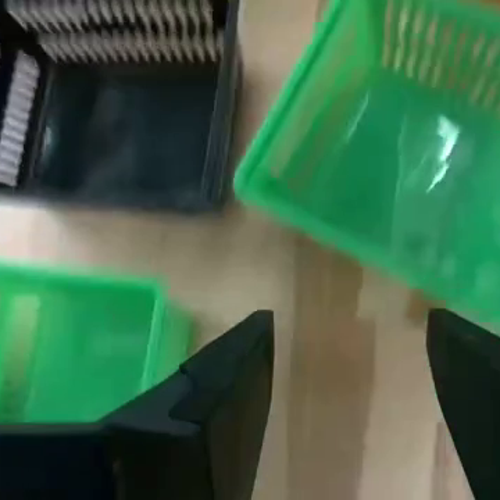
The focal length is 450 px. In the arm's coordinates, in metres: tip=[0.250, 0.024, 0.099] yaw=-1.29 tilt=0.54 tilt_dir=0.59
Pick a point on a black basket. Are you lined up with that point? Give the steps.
Black basket: at (88, 90)
Where the gripper would land: (379, 331)
Error right in the image ≈ -0.173 m
Error up in the image ≈ 0.144 m
Image right, in the arm's axes = (cos(yaw), sin(yaw)) = (cos(-1.29), sin(-1.29)) = (0.277, -0.961)
Image up, in the arm's axes = (-sin(yaw), cos(yaw)) = (0.961, 0.277)
Move = error right × image right + error up × image up = -0.173 × (0.277, -0.961) + 0.144 × (0.961, 0.277) = (0.090, 0.206) m
New position = tip + move = (0.250, 0.024) + (0.090, 0.206) = (0.340, 0.230) m
Length of the move = √(0.090² + 0.206²) = 0.225 m
Lined up (within 0.02 m)? 0.225 ≥ 0.02, so no
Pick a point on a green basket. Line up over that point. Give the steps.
Green basket: at (477, 147)
Where the gripper would land: (379, 331)
Error right in the image ≈ 0.052 m
Error up in the image ≈ 0.093 m
Image right, in the arm's axes = (cos(yaw), sin(yaw)) = (cos(-1.29), sin(-1.29)) = (0.277, -0.961)
Image up, in the arm's axes = (-sin(yaw), cos(yaw)) = (0.961, 0.277)
Move = error right × image right + error up × image up = 0.052 × (0.277, -0.961) + 0.093 × (0.961, 0.277) = (0.104, -0.024) m
New position = tip + move = (0.250, 0.024) + (0.104, -0.024) = (0.354, 0.000) m
Length of the move = √(0.104² + (-0.024)²) = 0.107 m
Lined up before moving (within 0.02 m)? 0.107 ≥ 0.02, so no
